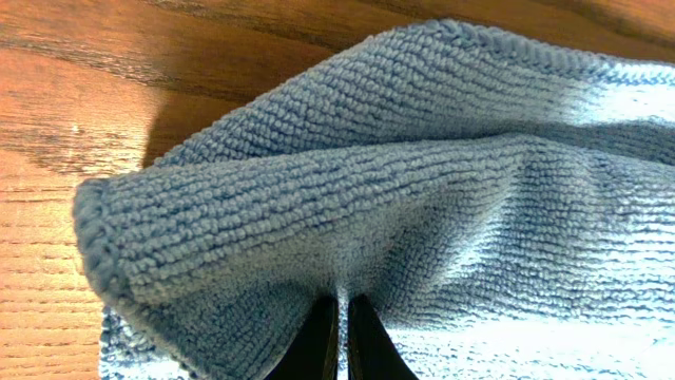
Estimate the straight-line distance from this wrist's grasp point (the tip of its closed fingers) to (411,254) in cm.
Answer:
2.8

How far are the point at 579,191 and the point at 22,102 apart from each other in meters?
0.13

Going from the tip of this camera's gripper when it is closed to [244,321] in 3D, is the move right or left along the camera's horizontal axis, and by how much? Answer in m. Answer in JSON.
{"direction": "left", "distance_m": 0.021}

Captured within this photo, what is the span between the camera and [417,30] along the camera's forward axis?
7.4 centimetres

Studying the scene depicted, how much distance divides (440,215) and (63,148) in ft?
0.29

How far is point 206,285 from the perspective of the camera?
0.07 m

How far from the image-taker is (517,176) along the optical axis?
0.08 meters

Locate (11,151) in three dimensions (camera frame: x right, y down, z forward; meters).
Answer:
(-0.073, -0.009, 0.075)

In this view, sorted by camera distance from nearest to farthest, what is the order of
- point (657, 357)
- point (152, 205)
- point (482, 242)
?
point (152, 205), point (482, 242), point (657, 357)

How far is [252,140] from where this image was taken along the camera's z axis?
7.4 centimetres

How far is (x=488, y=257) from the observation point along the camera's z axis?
0.288 ft

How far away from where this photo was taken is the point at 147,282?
67 millimetres

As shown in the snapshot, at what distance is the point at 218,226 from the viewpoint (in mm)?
66

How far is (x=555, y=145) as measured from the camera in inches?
3.49

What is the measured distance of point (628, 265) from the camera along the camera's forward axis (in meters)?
0.09

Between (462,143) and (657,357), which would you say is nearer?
(462,143)

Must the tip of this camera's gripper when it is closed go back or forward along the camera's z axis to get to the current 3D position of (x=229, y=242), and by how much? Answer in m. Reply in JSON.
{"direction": "back", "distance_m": 0.028}

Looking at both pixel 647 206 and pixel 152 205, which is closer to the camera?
pixel 152 205

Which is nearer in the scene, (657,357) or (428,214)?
(428,214)

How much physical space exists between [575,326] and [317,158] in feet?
0.29

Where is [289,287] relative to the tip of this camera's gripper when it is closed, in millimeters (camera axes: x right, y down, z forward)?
(-11, -11, -14)

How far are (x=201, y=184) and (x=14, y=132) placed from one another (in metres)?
0.05

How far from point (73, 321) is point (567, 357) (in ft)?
0.49

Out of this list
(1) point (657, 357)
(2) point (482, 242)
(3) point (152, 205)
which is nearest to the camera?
(3) point (152, 205)

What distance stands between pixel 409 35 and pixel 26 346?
12.6 cm

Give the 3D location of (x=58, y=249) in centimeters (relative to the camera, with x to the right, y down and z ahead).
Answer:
(-7.0, 1.5, 8.4)

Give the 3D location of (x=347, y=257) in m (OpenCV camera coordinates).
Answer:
(0.002, 0.015, 0.078)
